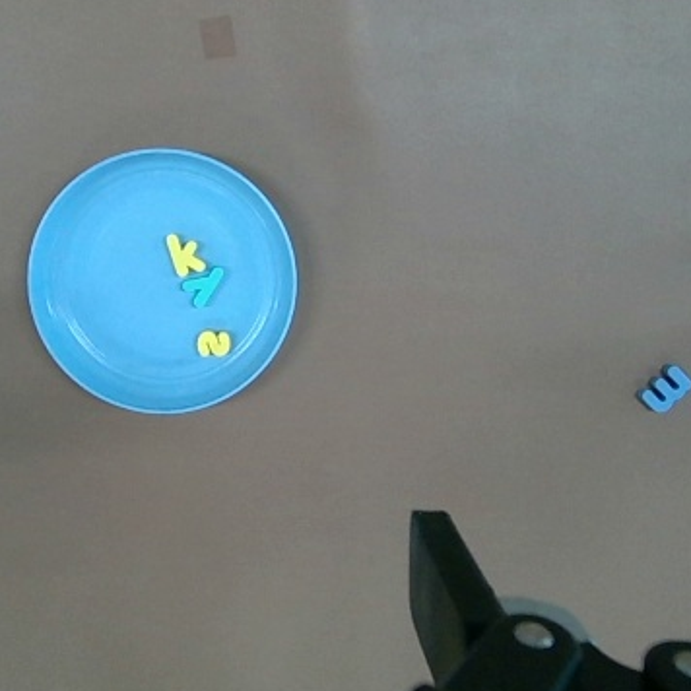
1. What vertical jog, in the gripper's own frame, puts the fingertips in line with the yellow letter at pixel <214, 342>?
down: 0.049 m
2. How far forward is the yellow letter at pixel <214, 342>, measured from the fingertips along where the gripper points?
0.408 m
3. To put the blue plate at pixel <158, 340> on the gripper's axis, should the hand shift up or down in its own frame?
down
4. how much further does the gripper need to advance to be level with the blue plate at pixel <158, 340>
0.412 m
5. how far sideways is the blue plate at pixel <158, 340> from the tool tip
left: 0.052 m
